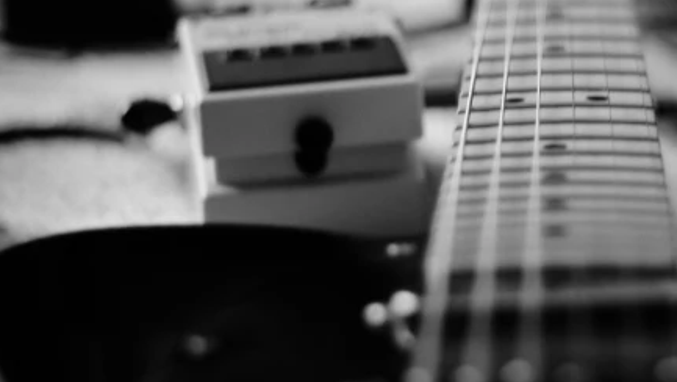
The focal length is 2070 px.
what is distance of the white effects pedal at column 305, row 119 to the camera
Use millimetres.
589 millimetres.

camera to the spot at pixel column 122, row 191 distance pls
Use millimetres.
640 millimetres.

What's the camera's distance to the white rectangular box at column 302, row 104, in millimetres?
587 millimetres.

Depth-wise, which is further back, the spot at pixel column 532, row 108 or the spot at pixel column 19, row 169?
The spot at pixel column 19, row 169.

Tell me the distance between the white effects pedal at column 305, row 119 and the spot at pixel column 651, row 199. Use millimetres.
142 millimetres.

